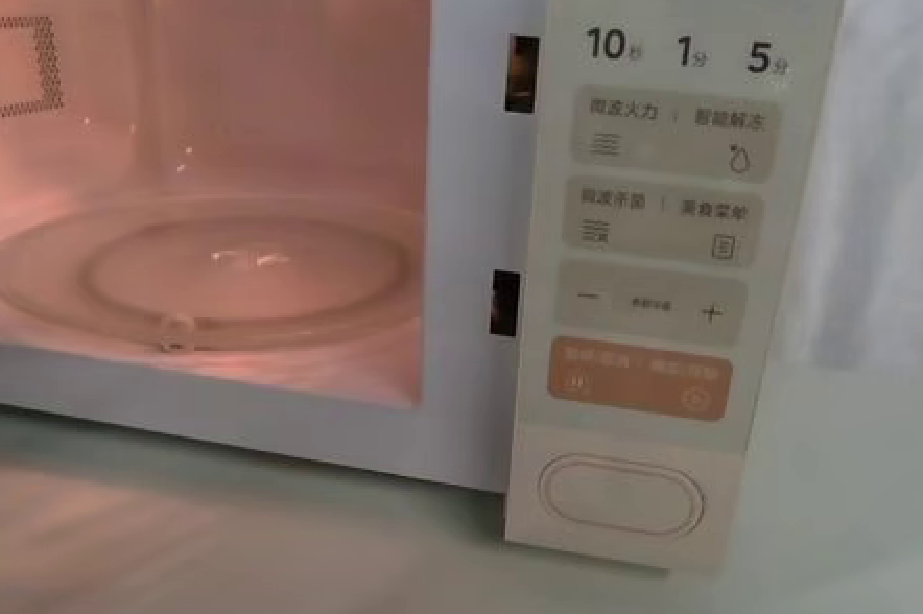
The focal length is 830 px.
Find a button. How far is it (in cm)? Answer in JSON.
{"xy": [640, 498], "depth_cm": 29.0}
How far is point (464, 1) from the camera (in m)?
0.24
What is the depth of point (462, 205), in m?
0.26
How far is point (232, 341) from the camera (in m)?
0.36
